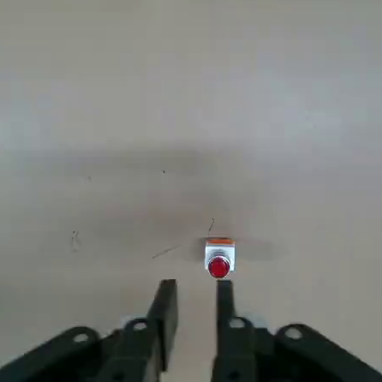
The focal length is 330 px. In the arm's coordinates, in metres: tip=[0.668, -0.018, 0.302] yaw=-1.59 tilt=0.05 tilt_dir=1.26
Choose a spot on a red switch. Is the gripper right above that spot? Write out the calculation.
Red switch: pixel (219, 261)
Where the gripper would land: (222, 195)
Error right in the picture ≈ 0.000 m
Error up in the picture ≈ -0.065 m
Picture right, in the arm's axes = (cos(yaw), sin(yaw)) = (cos(-1.59), sin(-1.59)) = (-0.019, -1.000)
Picture up, in the arm's axes = (-sin(yaw), cos(yaw)) = (1.000, -0.019)
Move = error right × picture right + error up × picture up = 0.000 × (-0.019, -1.000) + (-0.065) × (1.000, -0.019) = (-0.065, 0.001) m
New position = tip + move = (0.668, -0.018) + (-0.065, 0.001) = (0.603, -0.017) m
Length of the move = √((-0.065)² + 0.001²) = 0.065 m
Lined up (within 0.02 m)? 0.065 ≥ 0.02, so no
